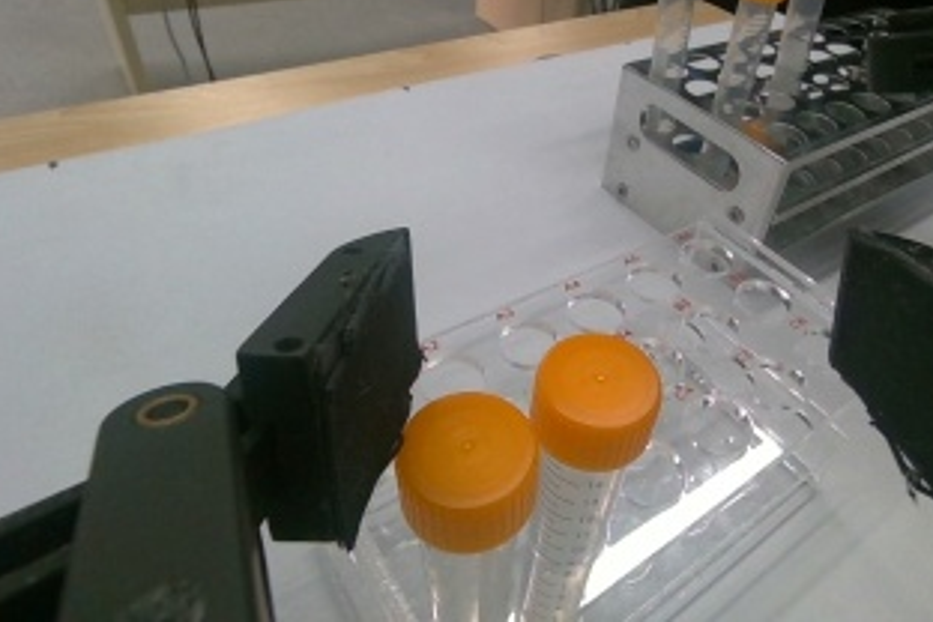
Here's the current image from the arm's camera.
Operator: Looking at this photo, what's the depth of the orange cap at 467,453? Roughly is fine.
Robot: I'd estimate 9 cm.
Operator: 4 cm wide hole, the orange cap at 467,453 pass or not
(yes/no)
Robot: Yes
